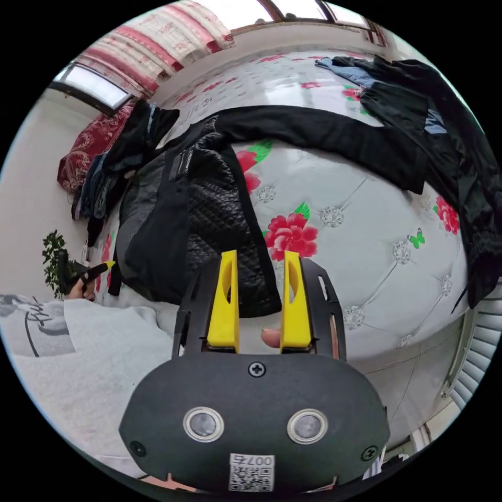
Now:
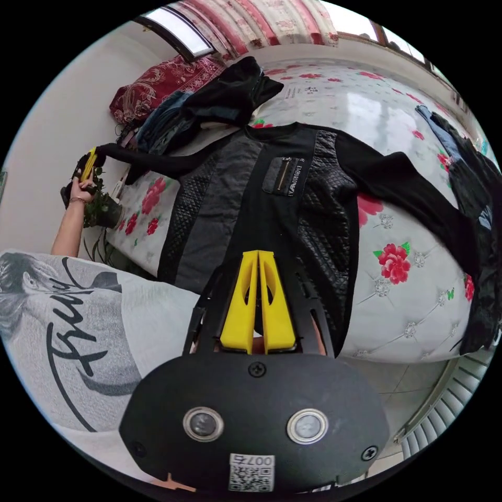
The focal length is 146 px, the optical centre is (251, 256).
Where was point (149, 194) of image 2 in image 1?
[103, 250]
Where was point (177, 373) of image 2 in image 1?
on the gripper
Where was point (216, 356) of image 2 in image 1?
on the gripper
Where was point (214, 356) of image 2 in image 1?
on the gripper
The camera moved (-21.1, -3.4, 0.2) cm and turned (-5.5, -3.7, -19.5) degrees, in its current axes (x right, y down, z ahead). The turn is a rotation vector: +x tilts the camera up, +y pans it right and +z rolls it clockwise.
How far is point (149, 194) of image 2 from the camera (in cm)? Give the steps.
Match in image 1: (103, 250)
Lens distortion: too large to triangulate
Estimated depth ≈ 61.9 cm
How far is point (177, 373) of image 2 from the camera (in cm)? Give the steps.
Match in image 1: it moves with the camera, so can't triangulate
Estimated depth ≈ 4.1 cm
